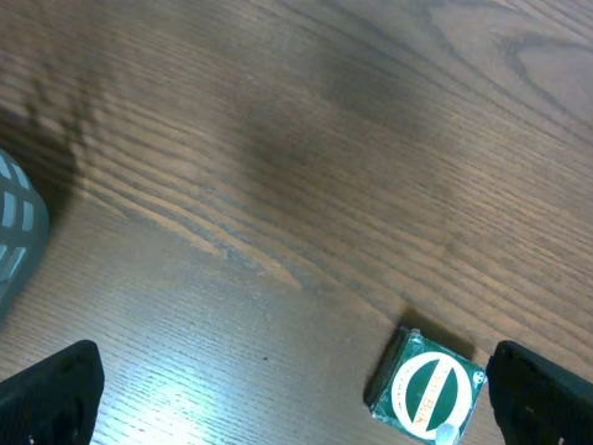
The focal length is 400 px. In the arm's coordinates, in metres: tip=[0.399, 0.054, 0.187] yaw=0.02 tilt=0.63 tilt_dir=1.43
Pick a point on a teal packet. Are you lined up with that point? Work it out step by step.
Teal packet: at (428, 382)
Where the gripper would land, going straight down: (257, 314)
Gap right in the image ≈ 0.114 m
Gap up in the image ≈ -0.043 m
Image right, in the arm's axes = (cos(yaw), sin(yaw)) = (cos(0.02), sin(0.02)) = (1.000, 0.020)
Image up, in the arm's axes = (-sin(yaw), cos(yaw)) = (-0.020, 1.000)
Move = gap right × image right + gap up × image up = 0.114 × (1.000, 0.020) + (-0.043) × (-0.020, 1.000) = (0.115, -0.041) m
Target = tip + move = (0.399, 0.054) + (0.115, -0.041) = (0.514, 0.013) m
Distance to move = √(0.115² + (-0.041)²) = 0.122 m
Lined up (within 0.02 m)? 0.122 ≥ 0.02, so no
